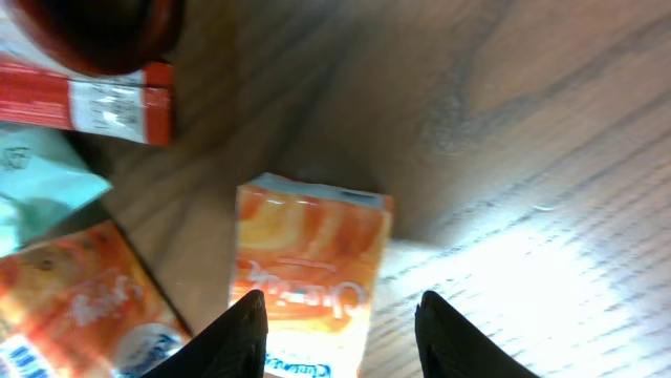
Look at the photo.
Moving the pale green pouch seen at 49,185 away from the photo's centre by pulling: which side is the puller on, right or left?
left

Which of the pale green pouch seen at 49,185 or the orange snack packet seen at 89,323 would a wiper moving downward from the image's top border reach sooner?
the pale green pouch

